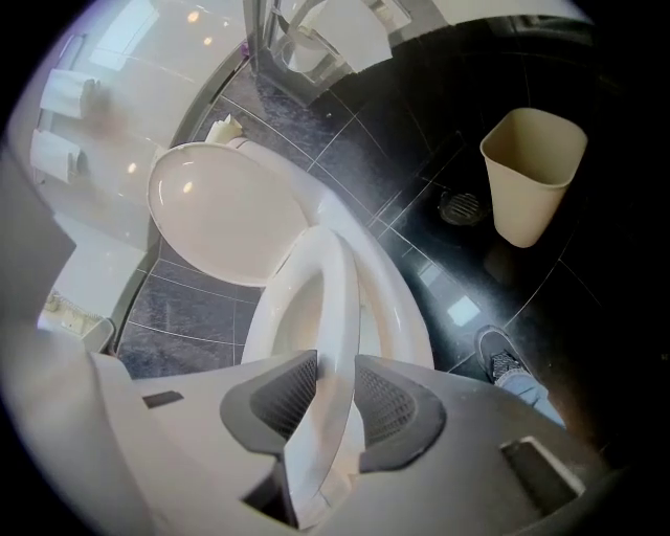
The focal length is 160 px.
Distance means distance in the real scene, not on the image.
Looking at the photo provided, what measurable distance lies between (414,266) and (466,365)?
39.6cm

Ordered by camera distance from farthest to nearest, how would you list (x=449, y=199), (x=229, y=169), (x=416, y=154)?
(x=416, y=154), (x=449, y=199), (x=229, y=169)

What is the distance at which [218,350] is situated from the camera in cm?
47.6

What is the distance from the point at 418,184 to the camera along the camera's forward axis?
0.665 meters

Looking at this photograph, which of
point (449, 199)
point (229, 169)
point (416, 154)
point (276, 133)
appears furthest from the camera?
point (416, 154)

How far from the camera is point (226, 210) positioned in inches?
13.15

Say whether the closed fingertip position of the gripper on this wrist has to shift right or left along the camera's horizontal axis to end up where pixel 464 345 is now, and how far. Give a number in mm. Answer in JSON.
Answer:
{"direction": "right", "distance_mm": 404}

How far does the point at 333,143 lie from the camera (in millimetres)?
496

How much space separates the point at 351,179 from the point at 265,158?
1.301 ft

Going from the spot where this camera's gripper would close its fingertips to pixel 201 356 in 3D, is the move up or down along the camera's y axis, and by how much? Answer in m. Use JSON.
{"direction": "down", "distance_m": 0.238}

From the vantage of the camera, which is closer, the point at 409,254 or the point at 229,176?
the point at 229,176

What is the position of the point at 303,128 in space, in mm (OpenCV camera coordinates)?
(-113, -498, 426)

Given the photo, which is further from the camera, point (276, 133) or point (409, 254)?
point (409, 254)

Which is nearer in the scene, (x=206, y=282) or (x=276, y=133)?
(x=276, y=133)

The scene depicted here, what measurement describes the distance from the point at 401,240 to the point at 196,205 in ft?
2.411

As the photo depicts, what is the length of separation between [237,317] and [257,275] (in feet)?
1.106

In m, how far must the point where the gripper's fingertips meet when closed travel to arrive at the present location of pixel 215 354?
0.609

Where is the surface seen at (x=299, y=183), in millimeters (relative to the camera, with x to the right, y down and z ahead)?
(-96, -237, 382)

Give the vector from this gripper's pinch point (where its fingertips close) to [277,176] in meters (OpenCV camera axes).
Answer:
(-0.123, -0.270, 0.205)

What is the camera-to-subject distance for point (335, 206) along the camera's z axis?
1.259ft

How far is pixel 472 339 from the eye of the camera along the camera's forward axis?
374 millimetres

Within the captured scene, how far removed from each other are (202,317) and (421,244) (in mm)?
931

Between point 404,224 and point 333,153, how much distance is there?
427 millimetres

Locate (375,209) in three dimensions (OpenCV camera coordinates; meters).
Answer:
(0.201, -0.323, 0.764)

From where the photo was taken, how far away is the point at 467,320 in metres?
0.402

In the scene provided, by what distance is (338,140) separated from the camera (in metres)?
0.492

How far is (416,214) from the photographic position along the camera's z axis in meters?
0.640
